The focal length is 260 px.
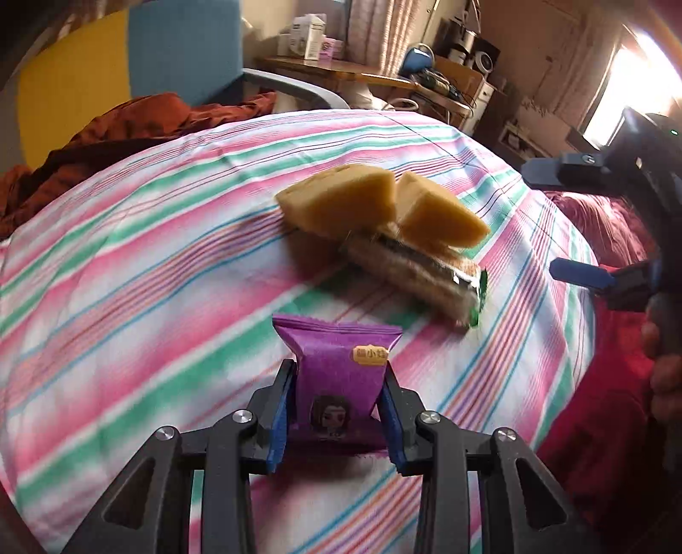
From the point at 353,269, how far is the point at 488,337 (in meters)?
0.109

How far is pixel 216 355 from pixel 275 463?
0.078 meters

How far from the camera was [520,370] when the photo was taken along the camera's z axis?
0.151 meters

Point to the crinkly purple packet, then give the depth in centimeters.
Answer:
(341,375), 9.0 centimeters

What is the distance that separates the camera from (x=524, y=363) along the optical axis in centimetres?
15.6

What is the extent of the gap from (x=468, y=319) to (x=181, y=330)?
6.92 inches

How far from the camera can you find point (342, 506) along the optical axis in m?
0.093

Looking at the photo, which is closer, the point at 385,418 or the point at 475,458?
the point at 475,458

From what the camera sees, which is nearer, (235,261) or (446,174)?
(235,261)

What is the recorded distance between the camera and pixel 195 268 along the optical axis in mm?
152

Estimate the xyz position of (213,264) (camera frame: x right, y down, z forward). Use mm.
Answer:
(-79, -21, 156)

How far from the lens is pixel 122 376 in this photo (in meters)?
0.104

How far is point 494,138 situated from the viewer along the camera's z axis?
183.4 cm

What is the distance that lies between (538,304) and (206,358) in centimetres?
26.7

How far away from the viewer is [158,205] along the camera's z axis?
176 millimetres

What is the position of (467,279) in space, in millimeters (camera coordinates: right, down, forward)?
(90, -13, 164)

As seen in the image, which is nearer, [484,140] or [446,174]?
[446,174]

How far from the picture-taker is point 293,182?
0.727ft
